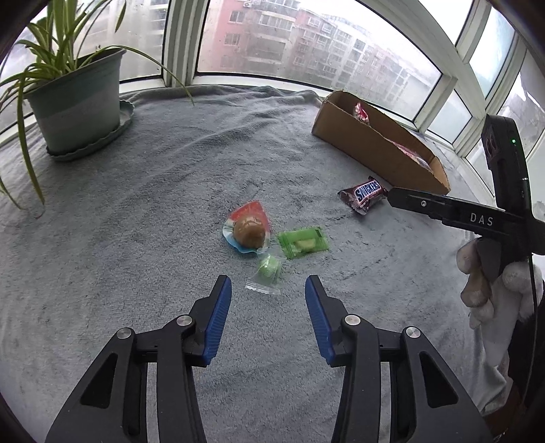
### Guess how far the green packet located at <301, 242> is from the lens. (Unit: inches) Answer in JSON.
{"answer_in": 7.1}

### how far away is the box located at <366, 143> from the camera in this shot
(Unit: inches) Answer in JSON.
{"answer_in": 10.6}

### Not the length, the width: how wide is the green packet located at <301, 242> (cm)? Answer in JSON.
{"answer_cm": 2.3}

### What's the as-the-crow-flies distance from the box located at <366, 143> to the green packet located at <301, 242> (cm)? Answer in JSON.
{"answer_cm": 20.0}

